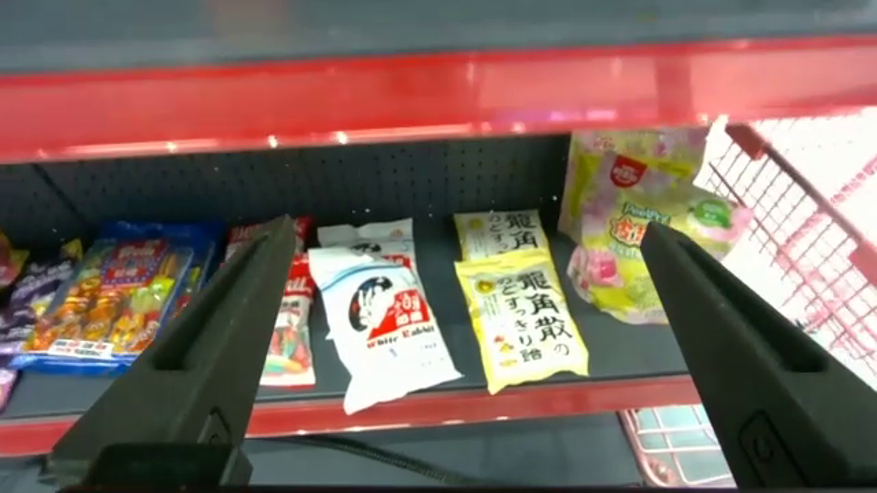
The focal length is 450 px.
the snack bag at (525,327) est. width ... 117 mm
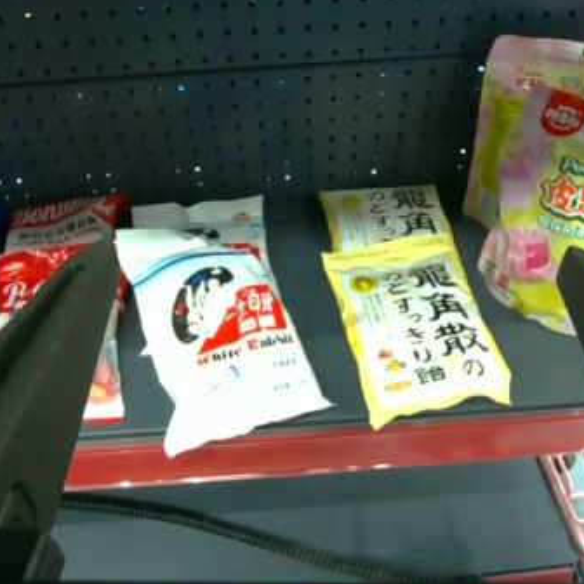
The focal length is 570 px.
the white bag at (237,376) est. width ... 112 mm
